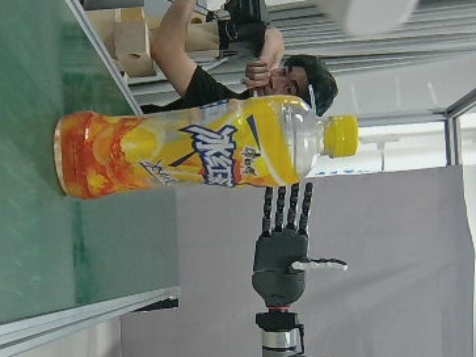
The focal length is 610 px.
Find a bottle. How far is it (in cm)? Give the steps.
Position in the image: (260, 141)
Edges: (203, 107), (208, 184)
Size in the image = sqrt((208 - 203)^2 + (184 - 107)^2) = 77 px
True size: about 5.5 cm
Depth = focal length * true size / size in the image = 610 * 5.5 / 77 = 43.6 cm
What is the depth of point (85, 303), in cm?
50.7
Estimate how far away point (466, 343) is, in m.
1.569
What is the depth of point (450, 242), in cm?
156.8
